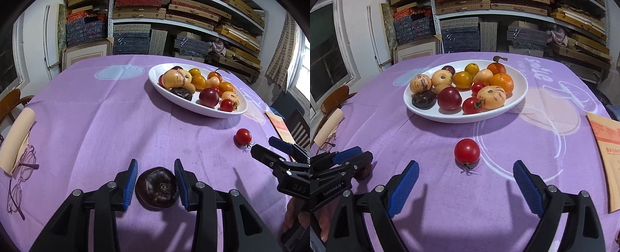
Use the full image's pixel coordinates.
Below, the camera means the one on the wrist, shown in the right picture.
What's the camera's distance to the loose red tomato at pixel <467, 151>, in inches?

5.7 inches

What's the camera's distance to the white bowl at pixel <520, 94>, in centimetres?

20.6 centimetres

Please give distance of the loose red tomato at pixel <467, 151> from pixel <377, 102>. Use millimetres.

325 millimetres

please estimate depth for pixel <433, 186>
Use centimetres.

14.0 centimetres

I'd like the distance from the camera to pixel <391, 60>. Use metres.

1.309 metres

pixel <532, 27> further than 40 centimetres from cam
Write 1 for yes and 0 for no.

1

